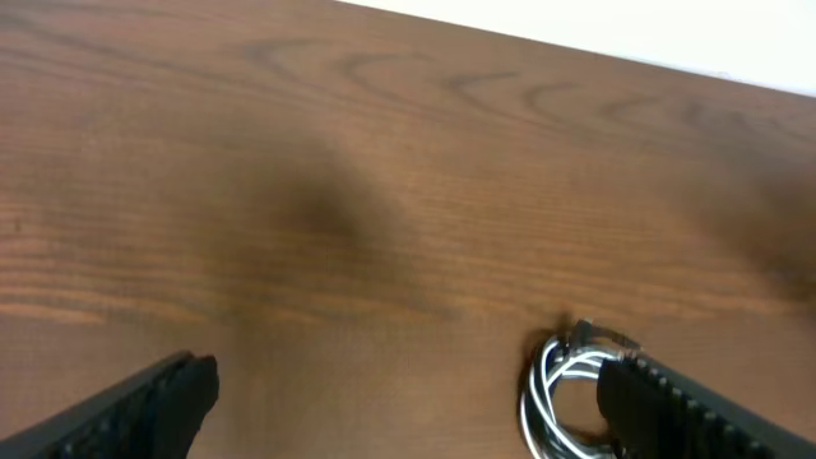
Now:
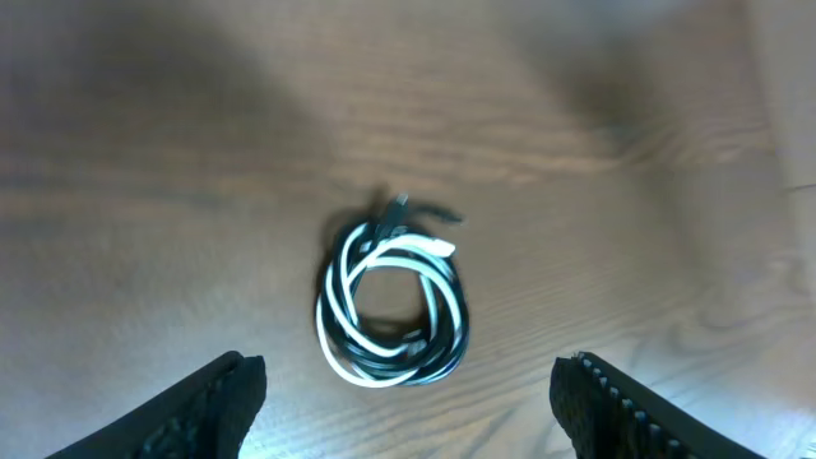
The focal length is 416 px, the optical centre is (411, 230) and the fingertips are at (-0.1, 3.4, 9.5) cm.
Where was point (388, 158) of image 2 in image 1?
[570, 290]
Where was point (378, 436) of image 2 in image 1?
out of view
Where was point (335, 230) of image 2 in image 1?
[533, 344]
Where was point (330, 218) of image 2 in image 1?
[528, 334]
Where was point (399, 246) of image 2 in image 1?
[586, 361]
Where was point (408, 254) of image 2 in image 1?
[593, 369]
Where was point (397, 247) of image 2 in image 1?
[584, 362]
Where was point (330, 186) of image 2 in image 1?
[524, 309]
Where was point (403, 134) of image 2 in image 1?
[581, 270]
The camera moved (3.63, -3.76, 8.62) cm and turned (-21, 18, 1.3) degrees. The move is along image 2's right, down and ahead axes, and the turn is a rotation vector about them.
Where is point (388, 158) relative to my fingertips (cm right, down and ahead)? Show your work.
In image 1: (570, 290)
Lens distortion: small
With the camera's turn undone = (570, 290) rotated by (21, -18, -1.3) degrees = (432, 133)
Parallax in x = 432 - 388 = 44 px
Pixels from centre = 432 - 411 = 21 px
Depth = (focal length · move right - pixels from centre · move ahead) / parallax = (416 · 3.63 - 21 · 8.62) / 44 = (1510.08 - 181.02) / 44 = 1329.06 / 44 = 30.2 cm
Right of the camera = (x - centre x) · depth / focal length = (388 - 411) · 30.2 / 416 = -1.7 cm
Down from the camera = (y - centre y) · depth / focal length = (158 - 230) · 30.2 / 416 = -5.2 cm
Offset = (right, down, depth) - fingertips = (-1.7, -5.2, 30.2) - (-0.1, 3.4, 9.5) = (-1.6, -8.6, 20.7) cm
Between the fingers? no
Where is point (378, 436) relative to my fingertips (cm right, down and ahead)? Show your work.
In image 1: out of view, so can't triangulate
Depth by eye ≈ 26.6 cm
Right of the camera = (x - centre x) · depth / focal length = (378 - 411) · 26.6 / 416 = -2.1 cm
Down from the camera = (y - centre y) · depth / focal length = (436 - 230) · 26.6 / 416 = 13.2 cm
Offset = (right, down, depth) - fingertips = (-2.1, 13.2, 26.6) - (-0.1, 3.4, 9.5) = (-2.0, 9.8, 17.1) cm
Between the fingers? no
